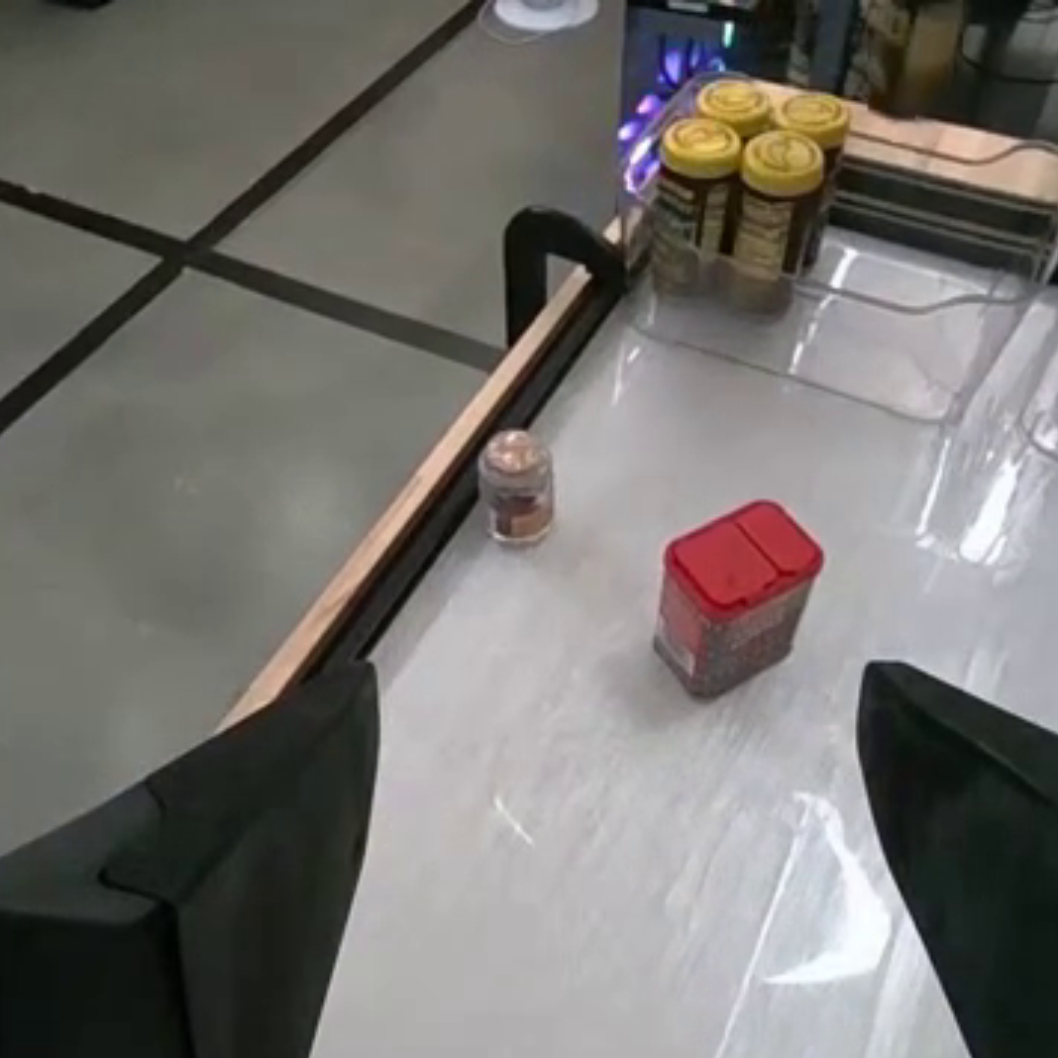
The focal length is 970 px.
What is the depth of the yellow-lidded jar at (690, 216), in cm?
60.8
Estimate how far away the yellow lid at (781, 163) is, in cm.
57.9
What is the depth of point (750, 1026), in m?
0.399
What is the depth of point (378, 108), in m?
2.543
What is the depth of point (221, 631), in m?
1.547
